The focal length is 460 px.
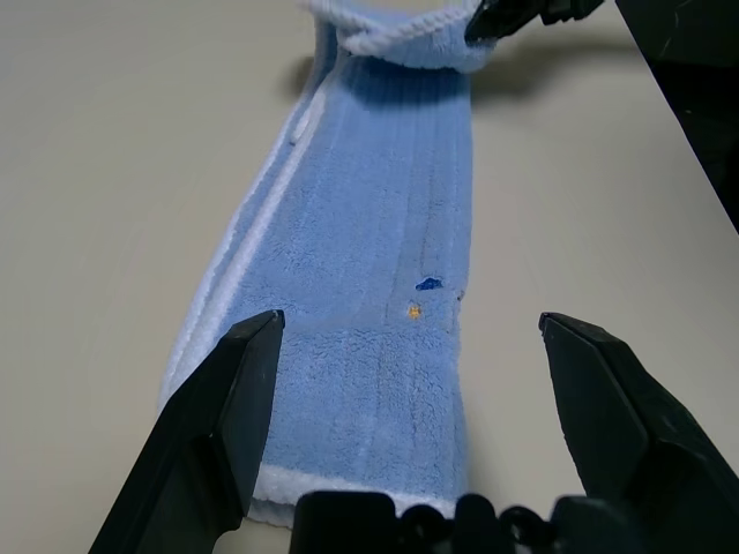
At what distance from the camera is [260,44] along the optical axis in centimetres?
35.1

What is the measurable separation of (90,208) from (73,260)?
35 millimetres

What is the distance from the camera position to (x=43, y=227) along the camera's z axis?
0.219 m

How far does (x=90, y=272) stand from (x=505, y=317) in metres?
0.184

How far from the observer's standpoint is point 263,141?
0.879 feet

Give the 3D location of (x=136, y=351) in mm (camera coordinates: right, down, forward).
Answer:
(-91, 28, 178)

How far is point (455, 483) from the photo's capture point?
142 millimetres

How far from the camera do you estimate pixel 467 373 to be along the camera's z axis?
179 mm

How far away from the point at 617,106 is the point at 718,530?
0.318 m

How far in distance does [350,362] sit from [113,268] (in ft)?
0.390

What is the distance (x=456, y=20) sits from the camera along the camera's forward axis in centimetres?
28.6

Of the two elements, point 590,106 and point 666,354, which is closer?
point 666,354

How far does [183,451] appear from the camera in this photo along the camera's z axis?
0.233ft

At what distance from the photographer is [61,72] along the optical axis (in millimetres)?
316

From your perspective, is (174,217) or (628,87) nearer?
(174,217)

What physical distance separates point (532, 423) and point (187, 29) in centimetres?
38.3

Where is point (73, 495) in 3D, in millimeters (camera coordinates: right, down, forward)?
(-94, 69, 145)

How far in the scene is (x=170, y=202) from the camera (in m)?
0.233

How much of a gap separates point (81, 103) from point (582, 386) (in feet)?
1.085

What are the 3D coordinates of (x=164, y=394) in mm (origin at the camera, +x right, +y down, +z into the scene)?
(-74, 41, 165)

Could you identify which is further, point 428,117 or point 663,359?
point 428,117
